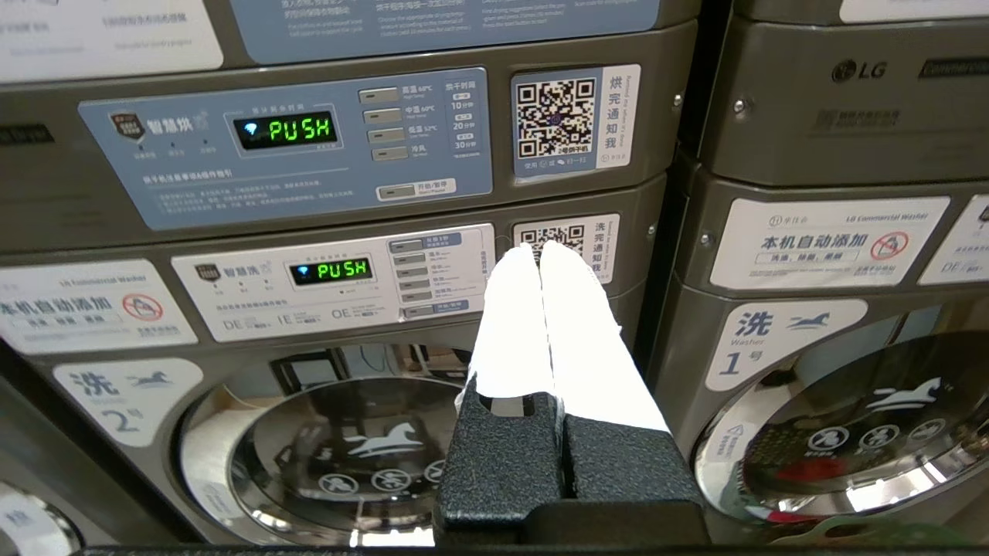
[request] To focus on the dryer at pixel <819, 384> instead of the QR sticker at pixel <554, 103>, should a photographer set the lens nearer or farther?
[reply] farther
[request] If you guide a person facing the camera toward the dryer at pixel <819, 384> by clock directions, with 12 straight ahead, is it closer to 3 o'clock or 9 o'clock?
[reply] 9 o'clock
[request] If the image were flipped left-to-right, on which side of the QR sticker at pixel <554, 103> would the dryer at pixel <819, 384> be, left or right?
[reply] left
